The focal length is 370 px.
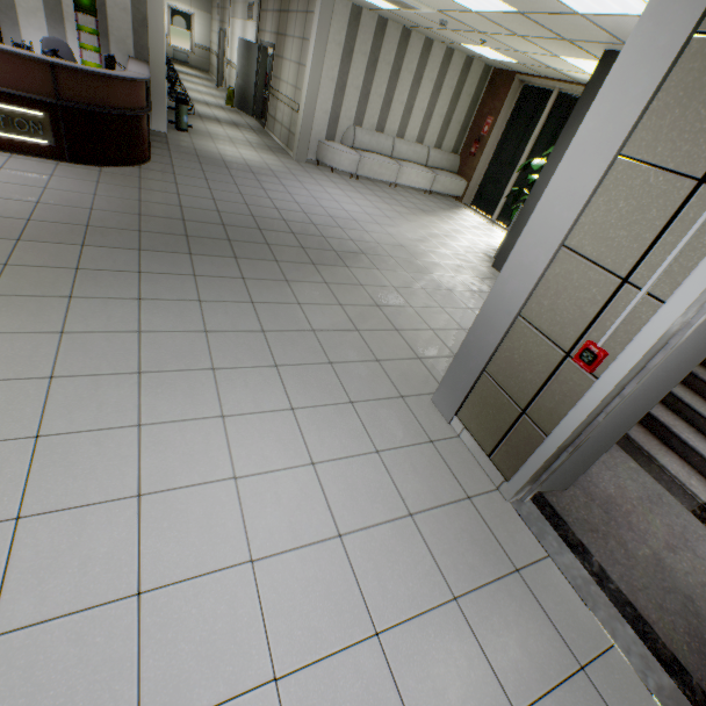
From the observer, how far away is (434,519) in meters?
2.37

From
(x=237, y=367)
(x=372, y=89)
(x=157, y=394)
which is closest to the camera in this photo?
(x=157, y=394)

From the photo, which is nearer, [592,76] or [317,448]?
[317,448]

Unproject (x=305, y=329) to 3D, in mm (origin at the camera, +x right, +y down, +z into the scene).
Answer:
(-468, -235, 3699)

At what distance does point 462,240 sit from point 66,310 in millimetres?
7095

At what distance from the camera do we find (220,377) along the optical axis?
9.36ft

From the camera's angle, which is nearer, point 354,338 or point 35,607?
point 35,607

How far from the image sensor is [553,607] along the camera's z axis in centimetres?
212

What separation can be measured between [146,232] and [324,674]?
4575mm

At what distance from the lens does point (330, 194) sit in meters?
8.00

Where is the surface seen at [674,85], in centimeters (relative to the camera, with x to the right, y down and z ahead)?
(150, -125, 175)

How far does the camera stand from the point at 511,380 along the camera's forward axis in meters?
2.60

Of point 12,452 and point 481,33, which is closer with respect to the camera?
point 12,452

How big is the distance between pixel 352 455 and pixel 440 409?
101cm

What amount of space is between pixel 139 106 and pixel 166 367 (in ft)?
17.2

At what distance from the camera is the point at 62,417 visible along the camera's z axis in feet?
7.36

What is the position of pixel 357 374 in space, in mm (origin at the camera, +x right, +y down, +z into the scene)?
(36, 195, 3345)

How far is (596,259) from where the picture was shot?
2.07 m

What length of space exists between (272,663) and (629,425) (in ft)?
8.21

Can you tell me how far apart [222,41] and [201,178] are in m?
15.2

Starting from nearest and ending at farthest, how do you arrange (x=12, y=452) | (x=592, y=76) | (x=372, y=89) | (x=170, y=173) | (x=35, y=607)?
(x=35, y=607)
(x=12, y=452)
(x=592, y=76)
(x=170, y=173)
(x=372, y=89)

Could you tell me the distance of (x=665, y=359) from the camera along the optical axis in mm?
2046

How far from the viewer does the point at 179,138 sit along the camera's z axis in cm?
824
